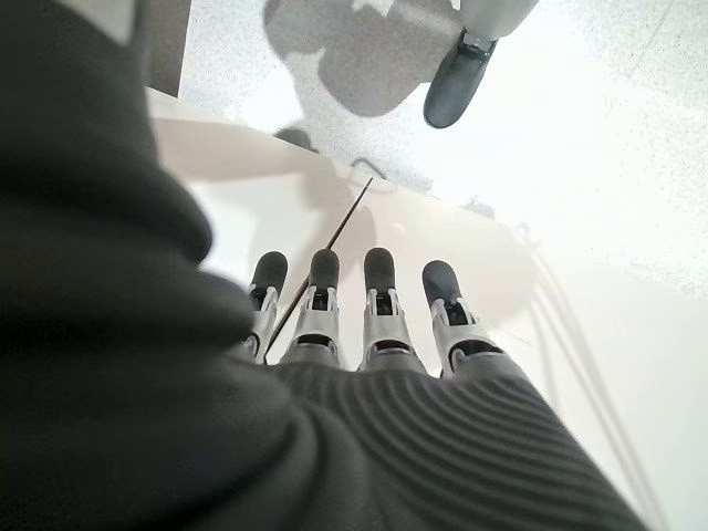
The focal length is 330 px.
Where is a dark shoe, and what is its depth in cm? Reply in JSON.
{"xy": [460, 71], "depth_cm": 47.9}
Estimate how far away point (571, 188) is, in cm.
53.1
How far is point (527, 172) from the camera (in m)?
0.54
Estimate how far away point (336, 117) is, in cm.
54.4
